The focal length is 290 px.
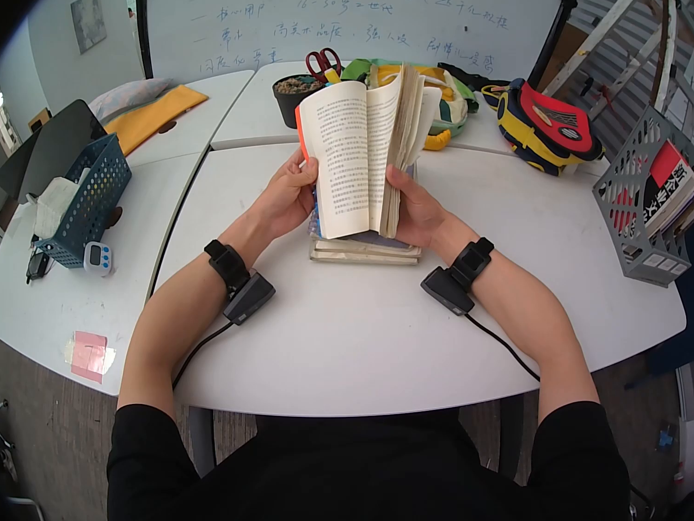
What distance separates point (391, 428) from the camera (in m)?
0.30

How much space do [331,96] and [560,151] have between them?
1.590 feet

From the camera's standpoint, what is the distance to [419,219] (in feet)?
1.11

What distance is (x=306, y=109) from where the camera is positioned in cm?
35.7

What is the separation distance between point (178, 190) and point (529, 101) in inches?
30.87

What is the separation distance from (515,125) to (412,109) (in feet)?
1.27

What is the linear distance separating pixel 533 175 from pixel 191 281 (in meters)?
0.67

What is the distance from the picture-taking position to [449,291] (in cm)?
33.9

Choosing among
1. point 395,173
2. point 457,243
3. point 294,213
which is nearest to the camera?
point 395,173

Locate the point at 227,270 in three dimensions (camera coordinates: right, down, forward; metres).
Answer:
(-0.145, 0.011, 0.325)

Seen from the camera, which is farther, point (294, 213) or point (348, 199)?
point (294, 213)

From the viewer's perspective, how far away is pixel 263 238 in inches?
14.29

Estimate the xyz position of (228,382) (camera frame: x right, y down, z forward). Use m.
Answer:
(-0.150, 0.147, 0.306)

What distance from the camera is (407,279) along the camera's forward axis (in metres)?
0.38

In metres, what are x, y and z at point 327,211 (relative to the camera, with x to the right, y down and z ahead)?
(-0.026, -0.062, 0.357)

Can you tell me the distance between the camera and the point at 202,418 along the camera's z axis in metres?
0.36

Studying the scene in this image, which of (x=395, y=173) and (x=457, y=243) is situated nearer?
(x=395, y=173)

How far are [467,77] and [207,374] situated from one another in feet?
3.66

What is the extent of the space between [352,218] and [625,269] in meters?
0.57

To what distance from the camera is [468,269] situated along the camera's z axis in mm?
327

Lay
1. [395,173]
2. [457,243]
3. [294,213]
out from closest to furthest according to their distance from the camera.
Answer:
[395,173] → [457,243] → [294,213]

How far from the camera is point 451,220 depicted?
34.0cm
